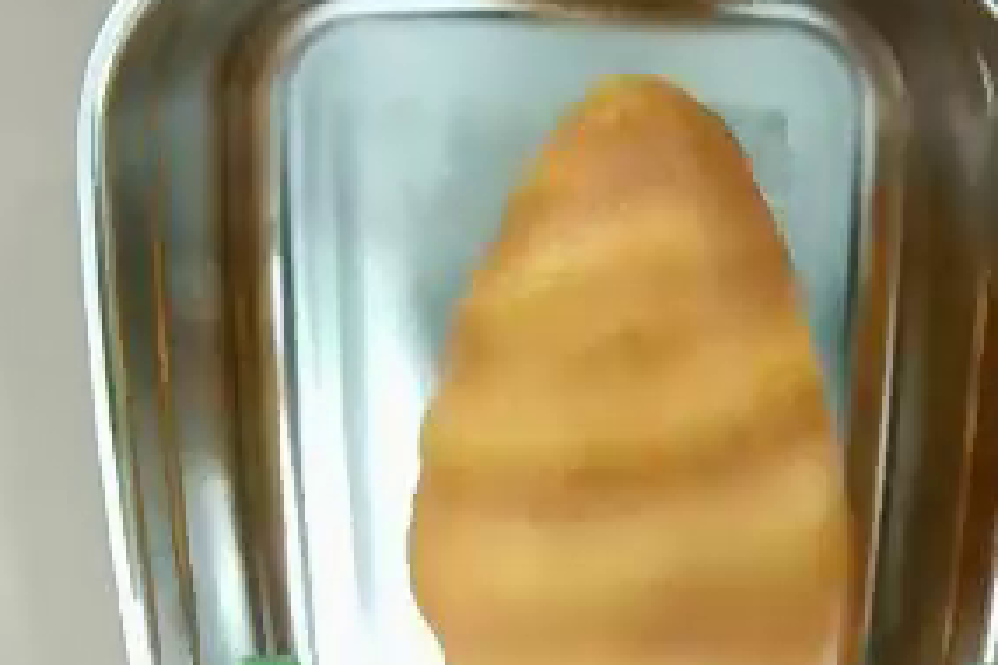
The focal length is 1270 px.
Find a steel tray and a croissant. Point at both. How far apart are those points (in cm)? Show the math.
Steel tray: at (190, 512), depth ~ 18.7 cm
Croissant: at (635, 488), depth ~ 17.4 cm
Difference across the image ~ 6.9 cm
Depth difference = 18.7 - 17.4 = 1.3 cm
Distance = sqrt(difference across the image**2 + depth difference**2) = sqrt(6.9**2 + 1.3**2) = 7.0 cm
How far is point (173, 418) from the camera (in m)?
0.179
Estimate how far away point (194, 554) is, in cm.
18.7
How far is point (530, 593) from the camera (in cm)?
17.7
